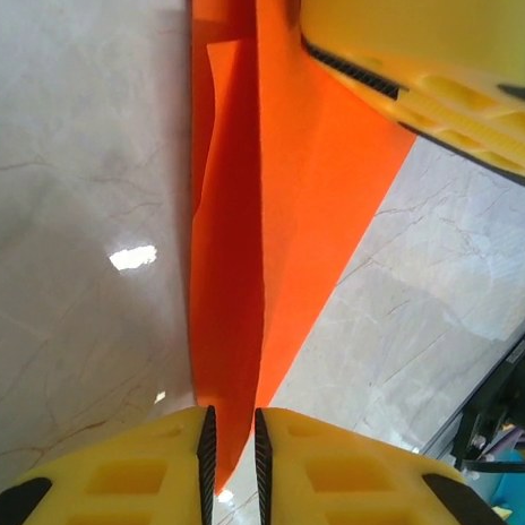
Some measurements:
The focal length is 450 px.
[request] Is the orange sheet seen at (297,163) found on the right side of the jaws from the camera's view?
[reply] Yes.
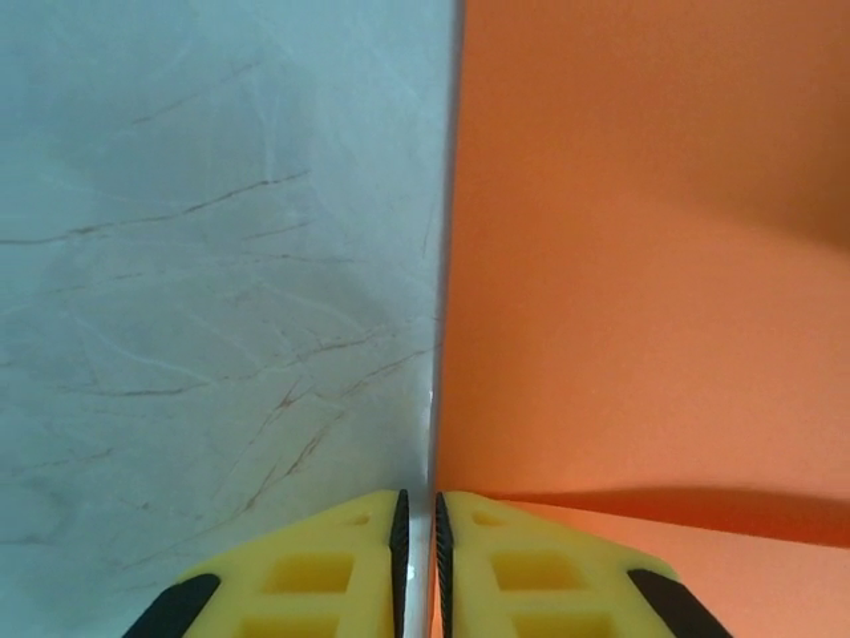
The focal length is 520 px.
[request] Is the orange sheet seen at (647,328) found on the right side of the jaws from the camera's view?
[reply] Yes.
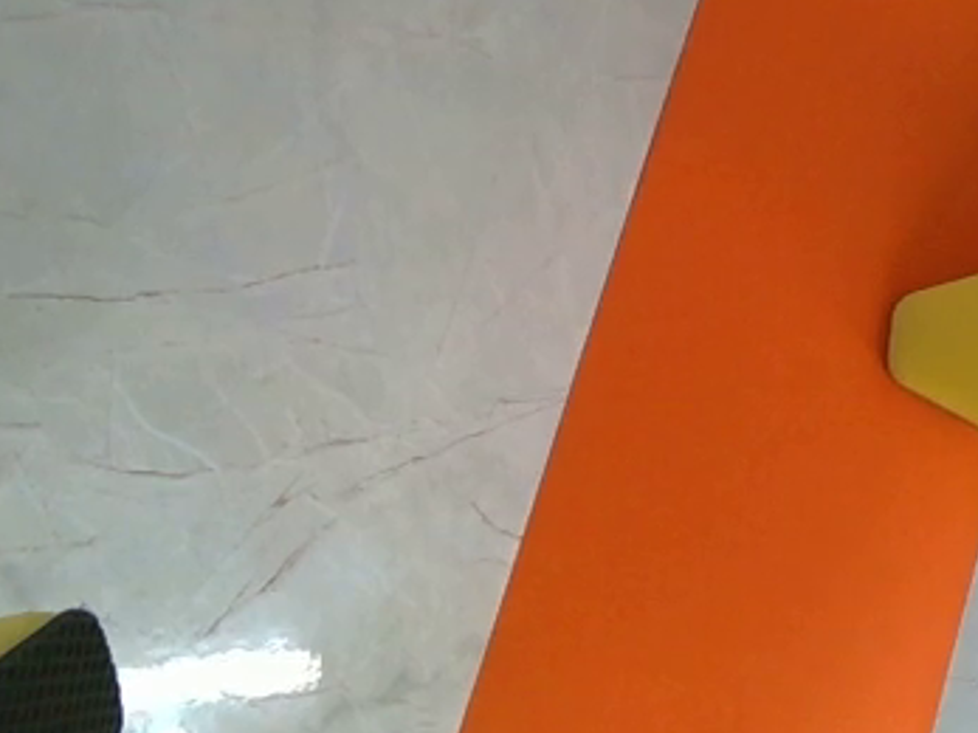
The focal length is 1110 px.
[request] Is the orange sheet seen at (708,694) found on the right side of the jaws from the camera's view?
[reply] Yes.
